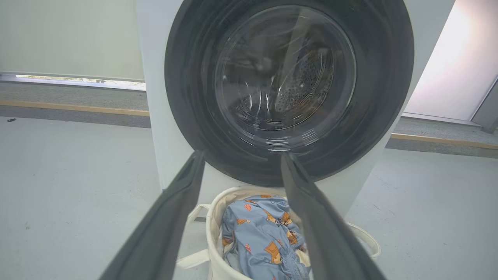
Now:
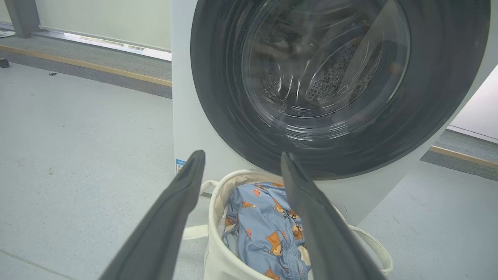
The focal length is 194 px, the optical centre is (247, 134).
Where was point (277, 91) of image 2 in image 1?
[249, 108]
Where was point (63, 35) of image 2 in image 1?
[17, 77]
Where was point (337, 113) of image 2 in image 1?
[306, 121]
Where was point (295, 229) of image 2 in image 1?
[289, 235]
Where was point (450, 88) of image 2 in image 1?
[394, 89]
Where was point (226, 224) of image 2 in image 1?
[224, 244]
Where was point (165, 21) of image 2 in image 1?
[128, 53]
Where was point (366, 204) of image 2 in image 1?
[347, 198]
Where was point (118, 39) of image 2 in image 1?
[80, 75]
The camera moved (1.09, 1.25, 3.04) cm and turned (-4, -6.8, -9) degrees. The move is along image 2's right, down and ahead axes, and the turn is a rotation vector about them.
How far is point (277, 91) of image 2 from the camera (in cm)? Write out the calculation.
In image 1: (249, 108)
Lens distortion: small
Corrected for the turn = (249, 108) rotated by (4, 6.8, 9) degrees = (277, 96)
Shift in y = 96 − 91 = 5 px, too small to triangulate
Estimated depth ≈ 44.1 cm
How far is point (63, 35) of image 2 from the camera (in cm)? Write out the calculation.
In image 1: (17, 77)
Lens distortion: too large to triangulate
Estimated depth ≈ 139.0 cm
